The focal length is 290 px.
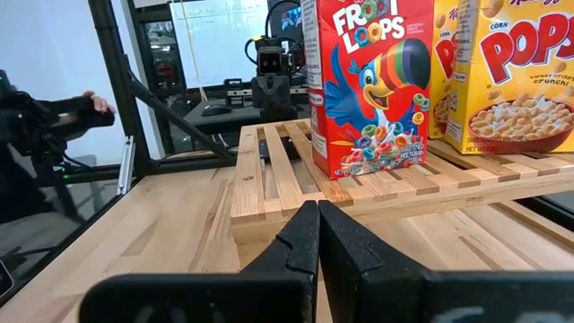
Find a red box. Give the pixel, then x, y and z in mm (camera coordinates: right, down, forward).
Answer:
(369, 82), at (48, -50, 184)

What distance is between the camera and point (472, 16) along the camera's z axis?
7.44 inches

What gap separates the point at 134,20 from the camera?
3431 millimetres

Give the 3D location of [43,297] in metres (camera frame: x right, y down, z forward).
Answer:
(-0.312, 0.169, 0.361)

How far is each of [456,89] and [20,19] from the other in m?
3.442

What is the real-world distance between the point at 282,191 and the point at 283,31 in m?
1.501

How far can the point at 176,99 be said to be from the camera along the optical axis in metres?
3.662

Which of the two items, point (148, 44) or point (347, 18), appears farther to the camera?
point (148, 44)

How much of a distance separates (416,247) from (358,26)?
317 millimetres

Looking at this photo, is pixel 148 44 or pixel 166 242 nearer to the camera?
pixel 166 242

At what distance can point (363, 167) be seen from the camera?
201 millimetres

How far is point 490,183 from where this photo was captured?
18.2cm

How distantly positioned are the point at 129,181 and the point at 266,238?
2.136 feet

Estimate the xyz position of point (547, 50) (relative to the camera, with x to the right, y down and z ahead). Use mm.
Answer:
(163, -72, 186)

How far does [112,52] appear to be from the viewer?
662 mm

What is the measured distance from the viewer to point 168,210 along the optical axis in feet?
1.843

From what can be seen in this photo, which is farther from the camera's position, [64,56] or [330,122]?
[64,56]

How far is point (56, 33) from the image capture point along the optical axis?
8.453 ft
